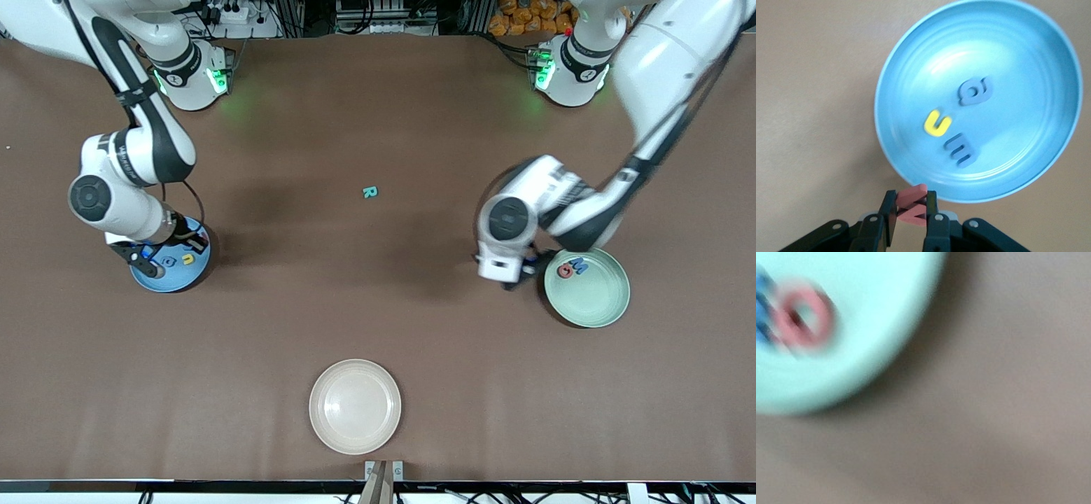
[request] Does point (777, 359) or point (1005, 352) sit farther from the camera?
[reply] Point (777, 359)
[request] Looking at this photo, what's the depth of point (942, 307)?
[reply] 0.211 m
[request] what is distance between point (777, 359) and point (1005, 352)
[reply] 0.124 m
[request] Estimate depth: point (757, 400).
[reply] 0.234 m
